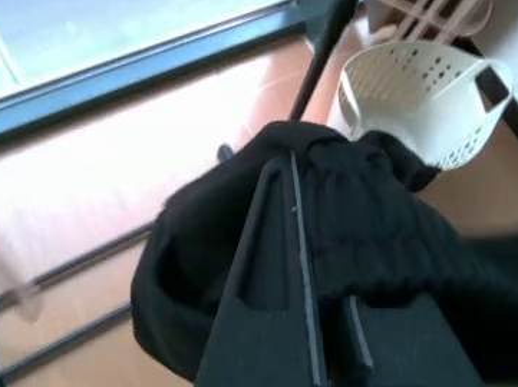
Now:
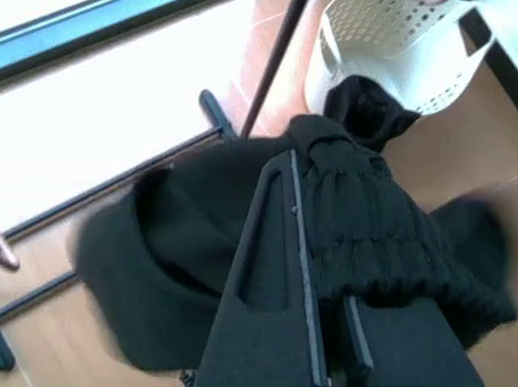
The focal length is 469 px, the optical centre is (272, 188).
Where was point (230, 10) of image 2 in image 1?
[249, 70]
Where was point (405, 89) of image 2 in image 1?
[424, 145]
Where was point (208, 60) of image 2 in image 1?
[227, 117]
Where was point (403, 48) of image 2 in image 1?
[421, 104]
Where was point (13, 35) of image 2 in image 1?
[39, 92]
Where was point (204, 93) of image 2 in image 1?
[223, 148]
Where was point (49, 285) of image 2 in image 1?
[61, 342]
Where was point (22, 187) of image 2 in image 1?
[39, 239]
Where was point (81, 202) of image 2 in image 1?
[96, 256]
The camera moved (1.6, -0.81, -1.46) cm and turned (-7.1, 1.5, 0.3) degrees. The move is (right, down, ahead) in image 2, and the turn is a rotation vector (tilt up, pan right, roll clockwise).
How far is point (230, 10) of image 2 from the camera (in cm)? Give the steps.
Match in image 1: (249, 70)
Lens distortion: small
Corrected for the turn = (249, 70) rotated by (7.1, -1.5, -0.3) degrees = (235, 6)
Parallax in x = 235 − 230 = 5 px, too small to triangulate
Depth ≈ 146.3 cm
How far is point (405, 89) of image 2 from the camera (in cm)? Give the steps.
Match in image 1: (424, 145)
Lens distortion: small
Corrected for the turn = (424, 145) rotated by (7.1, -1.5, -0.3) degrees = (413, 85)
Parallax in x = 413 − 405 = 8 px, too small to triangulate
Depth ≈ 137.3 cm
